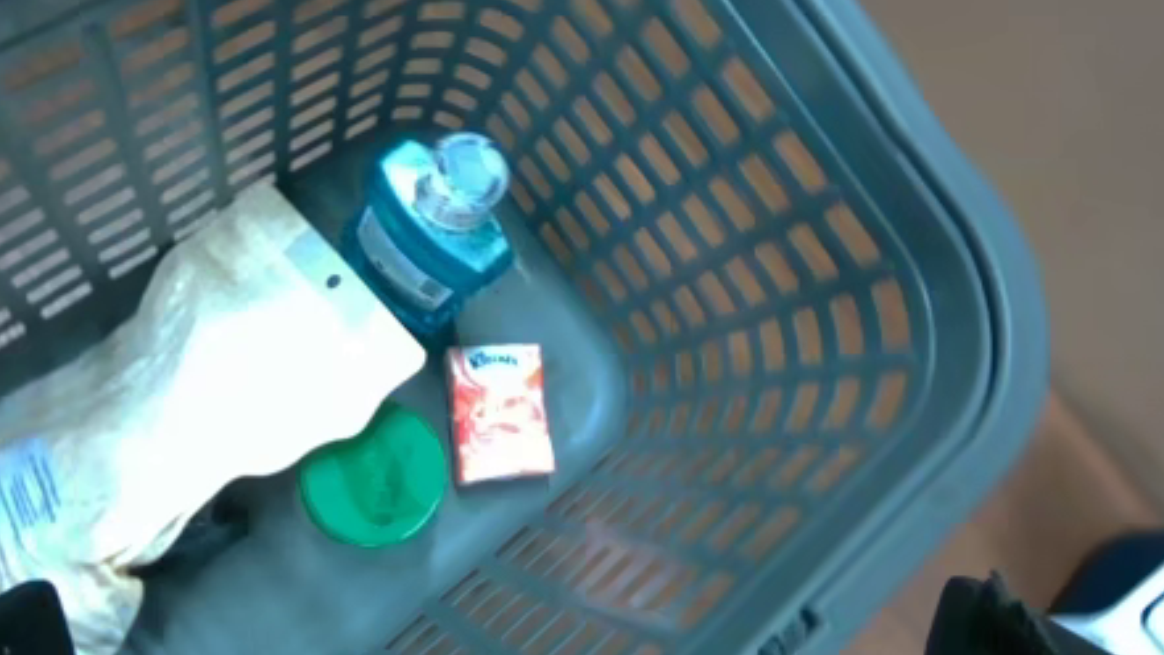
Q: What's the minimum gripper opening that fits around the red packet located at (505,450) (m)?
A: 0.052 meters
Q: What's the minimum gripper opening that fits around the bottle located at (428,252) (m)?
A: 0.072 meters
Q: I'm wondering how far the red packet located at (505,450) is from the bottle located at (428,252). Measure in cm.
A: 13.1 centimeters
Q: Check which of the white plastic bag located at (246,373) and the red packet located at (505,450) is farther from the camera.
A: the red packet
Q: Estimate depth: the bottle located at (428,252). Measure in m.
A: 0.380 meters
